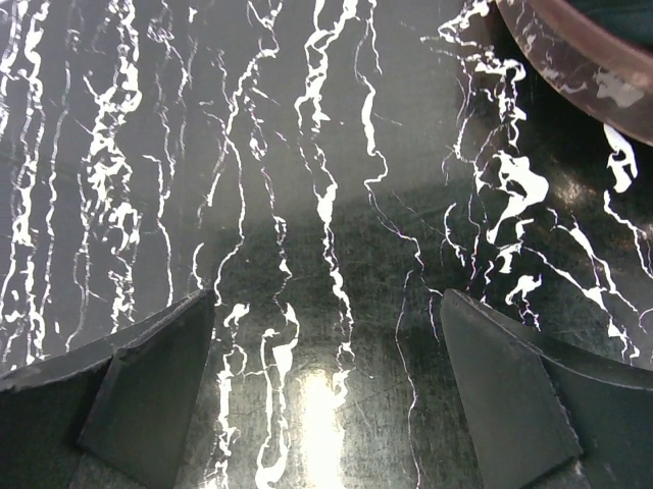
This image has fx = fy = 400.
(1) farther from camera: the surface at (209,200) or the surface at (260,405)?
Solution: The surface at (209,200).
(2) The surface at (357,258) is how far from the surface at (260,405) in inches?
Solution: 4.7 inches.
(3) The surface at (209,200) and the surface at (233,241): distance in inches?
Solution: 1.7 inches.
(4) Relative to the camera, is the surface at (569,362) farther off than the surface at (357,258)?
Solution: No.
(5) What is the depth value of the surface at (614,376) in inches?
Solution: 2.8 inches.
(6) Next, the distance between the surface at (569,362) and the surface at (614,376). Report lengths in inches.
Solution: 0.4 inches.
